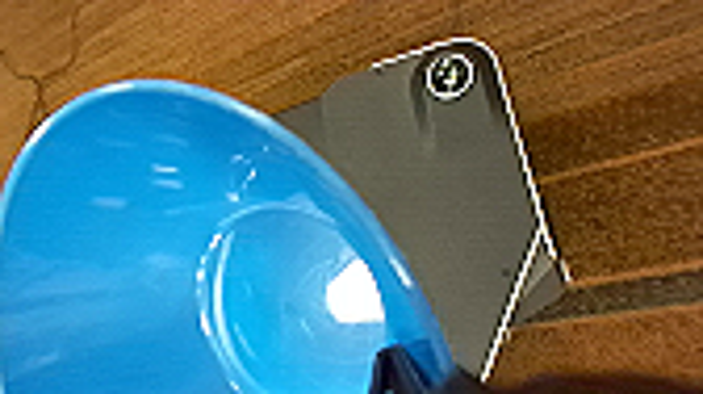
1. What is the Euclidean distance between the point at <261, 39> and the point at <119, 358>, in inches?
33.3 in
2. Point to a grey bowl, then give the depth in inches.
not in the image
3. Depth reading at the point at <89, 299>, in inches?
6.2 in
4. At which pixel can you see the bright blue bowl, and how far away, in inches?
<186, 261>, 7.0 in
